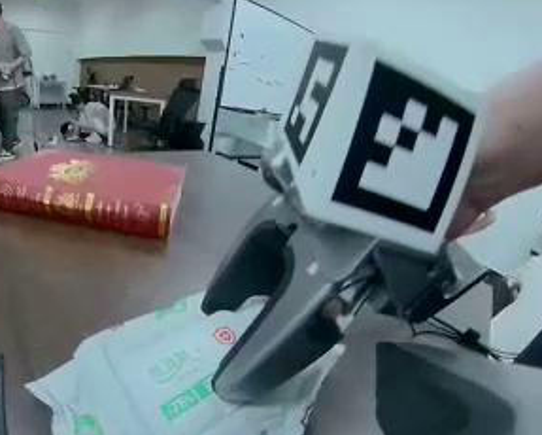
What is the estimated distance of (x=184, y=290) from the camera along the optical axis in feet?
0.92

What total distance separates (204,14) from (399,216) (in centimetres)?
434.0

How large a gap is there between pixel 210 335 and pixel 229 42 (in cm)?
237.9

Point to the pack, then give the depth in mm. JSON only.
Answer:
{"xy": [148, 422], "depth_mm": 127}

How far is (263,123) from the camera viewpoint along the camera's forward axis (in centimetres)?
292.4

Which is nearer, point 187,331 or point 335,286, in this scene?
point 335,286

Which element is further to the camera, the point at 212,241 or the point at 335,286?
the point at 212,241

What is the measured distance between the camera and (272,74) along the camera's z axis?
2.58 metres

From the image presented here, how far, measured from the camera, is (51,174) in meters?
0.33

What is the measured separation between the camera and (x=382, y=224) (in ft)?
0.43

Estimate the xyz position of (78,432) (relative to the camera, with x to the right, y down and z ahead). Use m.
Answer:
(-0.098, 0.121, 0.110)

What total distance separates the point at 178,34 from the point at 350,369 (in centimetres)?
467.1

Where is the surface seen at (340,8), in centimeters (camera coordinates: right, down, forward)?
(83.6, -216.8, 268.9)

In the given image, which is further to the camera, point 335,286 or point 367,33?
point 367,33

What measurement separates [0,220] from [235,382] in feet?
1.22

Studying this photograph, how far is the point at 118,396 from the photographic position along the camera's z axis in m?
0.13

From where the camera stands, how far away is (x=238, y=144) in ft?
10.67

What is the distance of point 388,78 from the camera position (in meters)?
0.11
